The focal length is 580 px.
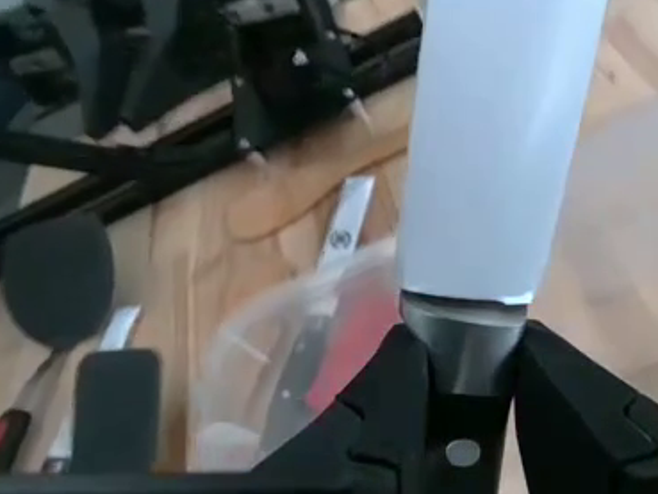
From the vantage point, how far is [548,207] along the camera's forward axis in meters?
0.084

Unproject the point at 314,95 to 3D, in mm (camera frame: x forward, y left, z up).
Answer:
(531, 11, 138)

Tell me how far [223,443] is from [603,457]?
0.182 metres

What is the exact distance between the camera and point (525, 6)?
7.7 cm

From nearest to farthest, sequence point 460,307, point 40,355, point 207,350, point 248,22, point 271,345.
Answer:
point 460,307, point 271,345, point 248,22, point 207,350, point 40,355

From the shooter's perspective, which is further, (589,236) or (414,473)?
(589,236)

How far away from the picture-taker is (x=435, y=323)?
91 mm

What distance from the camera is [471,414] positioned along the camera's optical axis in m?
0.091

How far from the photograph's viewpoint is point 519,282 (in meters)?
0.087

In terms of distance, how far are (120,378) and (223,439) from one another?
22.4 centimetres

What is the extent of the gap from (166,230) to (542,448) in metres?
0.516

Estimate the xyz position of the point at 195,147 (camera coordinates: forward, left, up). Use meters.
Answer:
(0.583, 0.126, 0.097)

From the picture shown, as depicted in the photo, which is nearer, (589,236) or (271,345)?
(271,345)

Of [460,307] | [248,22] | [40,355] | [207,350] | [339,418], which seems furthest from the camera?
[40,355]

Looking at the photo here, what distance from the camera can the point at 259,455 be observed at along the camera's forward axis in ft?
0.745

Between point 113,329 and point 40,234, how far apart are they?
11.1cm

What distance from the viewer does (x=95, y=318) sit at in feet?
1.665

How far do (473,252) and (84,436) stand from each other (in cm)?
39.9

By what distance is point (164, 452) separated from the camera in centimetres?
40.9

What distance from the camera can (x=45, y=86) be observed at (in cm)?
36.8

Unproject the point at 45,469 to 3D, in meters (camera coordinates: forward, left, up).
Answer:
(0.441, 0.198, -0.158)

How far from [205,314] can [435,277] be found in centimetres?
39.8

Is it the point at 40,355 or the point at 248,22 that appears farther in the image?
the point at 40,355
